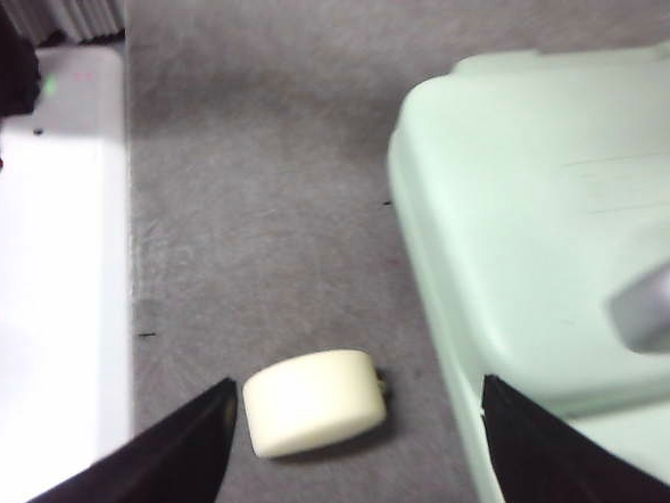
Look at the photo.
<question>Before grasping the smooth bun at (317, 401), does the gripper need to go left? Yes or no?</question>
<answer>yes</answer>
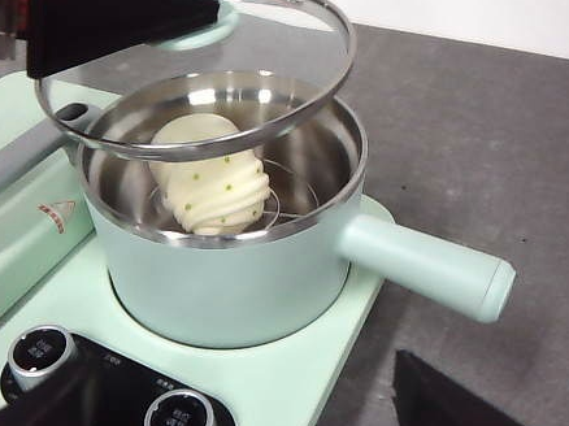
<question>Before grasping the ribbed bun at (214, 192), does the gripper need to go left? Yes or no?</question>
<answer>yes</answer>
